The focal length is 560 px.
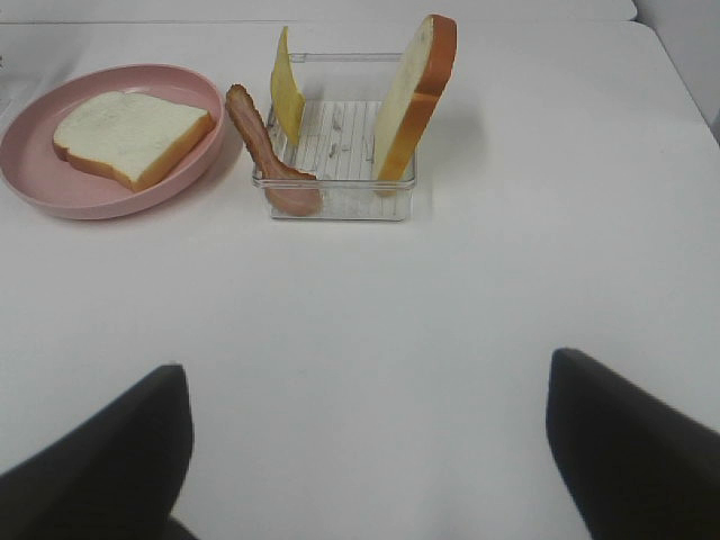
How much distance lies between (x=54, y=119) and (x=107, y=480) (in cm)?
57.1

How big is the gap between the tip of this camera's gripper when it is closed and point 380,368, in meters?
0.27

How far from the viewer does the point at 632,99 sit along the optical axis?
1.875ft

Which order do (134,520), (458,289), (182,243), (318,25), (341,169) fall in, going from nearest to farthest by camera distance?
1. (134,520)
2. (458,289)
3. (182,243)
4. (341,169)
5. (318,25)

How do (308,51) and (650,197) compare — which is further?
(308,51)

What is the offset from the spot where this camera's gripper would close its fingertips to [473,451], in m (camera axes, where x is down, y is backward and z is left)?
(0.094, -0.230, -0.070)

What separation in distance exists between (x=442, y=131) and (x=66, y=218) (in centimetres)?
34.9

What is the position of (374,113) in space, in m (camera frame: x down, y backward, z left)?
(-0.140, -0.575, -0.015)

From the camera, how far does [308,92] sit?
1.937 ft

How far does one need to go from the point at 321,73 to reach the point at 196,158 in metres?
0.16

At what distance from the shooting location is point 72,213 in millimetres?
469

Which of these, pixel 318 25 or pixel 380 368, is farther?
pixel 318 25

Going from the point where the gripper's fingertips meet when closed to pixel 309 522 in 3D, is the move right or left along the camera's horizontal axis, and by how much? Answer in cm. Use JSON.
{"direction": "left", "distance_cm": 2.9}

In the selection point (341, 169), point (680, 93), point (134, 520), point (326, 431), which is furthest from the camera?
point (680, 93)

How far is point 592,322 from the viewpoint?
0.41 m

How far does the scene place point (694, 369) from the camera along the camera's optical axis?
1.249 feet

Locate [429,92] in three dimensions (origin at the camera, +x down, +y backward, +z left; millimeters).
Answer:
(-117, -418, -51)

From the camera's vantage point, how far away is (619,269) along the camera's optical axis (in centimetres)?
43.6

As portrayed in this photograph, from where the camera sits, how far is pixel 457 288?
43.0 cm

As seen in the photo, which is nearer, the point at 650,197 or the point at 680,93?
the point at 650,197

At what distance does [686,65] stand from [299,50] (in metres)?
0.41

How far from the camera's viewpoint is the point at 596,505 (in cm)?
10.1

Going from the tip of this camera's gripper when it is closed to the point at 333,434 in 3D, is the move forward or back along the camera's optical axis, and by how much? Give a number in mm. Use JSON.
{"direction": "forward", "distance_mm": 240}

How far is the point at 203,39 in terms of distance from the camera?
2.209ft

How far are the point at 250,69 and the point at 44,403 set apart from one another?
0.40 meters

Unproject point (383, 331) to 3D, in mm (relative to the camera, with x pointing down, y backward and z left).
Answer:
(59, -408, -17)

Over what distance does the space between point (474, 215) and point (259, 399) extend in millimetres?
233
